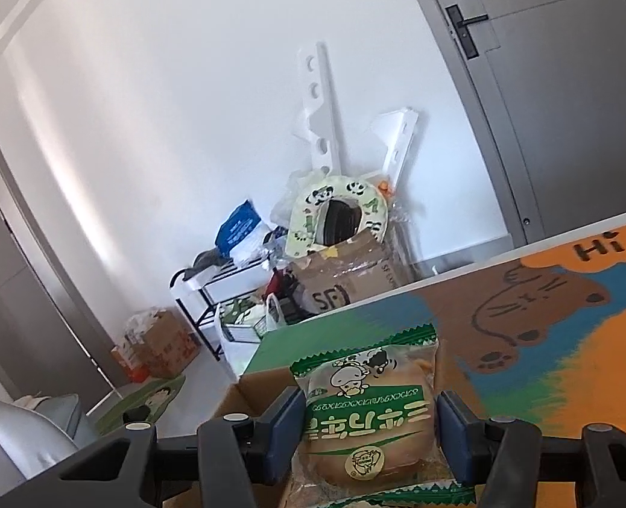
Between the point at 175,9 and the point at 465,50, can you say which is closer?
the point at 465,50

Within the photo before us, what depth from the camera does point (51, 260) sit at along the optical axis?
7.814 ft

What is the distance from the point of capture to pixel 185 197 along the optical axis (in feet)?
7.13

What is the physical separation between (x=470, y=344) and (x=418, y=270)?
5.421 ft

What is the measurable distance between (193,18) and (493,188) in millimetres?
1506

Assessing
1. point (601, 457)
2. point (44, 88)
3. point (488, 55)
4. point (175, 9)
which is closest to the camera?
point (601, 457)

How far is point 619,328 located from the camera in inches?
11.66

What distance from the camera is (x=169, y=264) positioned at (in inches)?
94.09

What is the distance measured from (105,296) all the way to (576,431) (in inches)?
109.15

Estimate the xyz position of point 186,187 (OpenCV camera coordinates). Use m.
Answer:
(-0.622, -0.332, 2.147)

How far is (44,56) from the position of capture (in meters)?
2.02

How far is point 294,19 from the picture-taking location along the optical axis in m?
1.68

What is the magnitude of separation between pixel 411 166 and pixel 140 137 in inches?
51.60

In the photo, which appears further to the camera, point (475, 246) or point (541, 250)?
point (475, 246)

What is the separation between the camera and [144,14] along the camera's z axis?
71.23 inches

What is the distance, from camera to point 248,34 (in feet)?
5.75

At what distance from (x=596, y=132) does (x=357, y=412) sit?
1903 millimetres

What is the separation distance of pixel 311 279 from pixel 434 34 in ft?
3.60

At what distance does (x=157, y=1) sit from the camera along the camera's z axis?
176.7 centimetres

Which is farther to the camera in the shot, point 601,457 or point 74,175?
point 74,175

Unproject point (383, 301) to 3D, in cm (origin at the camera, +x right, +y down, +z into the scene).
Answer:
(8.4, 5.6, 53.3)

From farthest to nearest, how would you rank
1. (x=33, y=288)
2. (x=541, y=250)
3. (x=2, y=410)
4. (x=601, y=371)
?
(x=33, y=288) → (x=2, y=410) → (x=541, y=250) → (x=601, y=371)

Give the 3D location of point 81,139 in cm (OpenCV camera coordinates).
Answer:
(-127.2, -63.6, 218.0)
